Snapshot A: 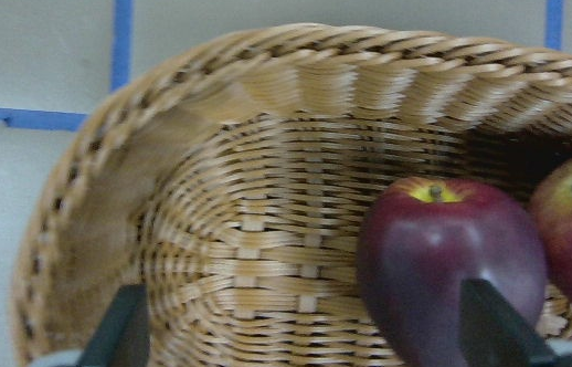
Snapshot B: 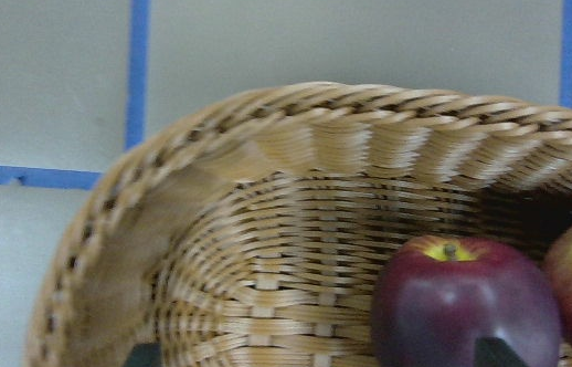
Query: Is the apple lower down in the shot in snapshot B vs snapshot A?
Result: Yes
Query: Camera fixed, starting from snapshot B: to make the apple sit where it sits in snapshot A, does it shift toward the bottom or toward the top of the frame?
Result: Toward the top
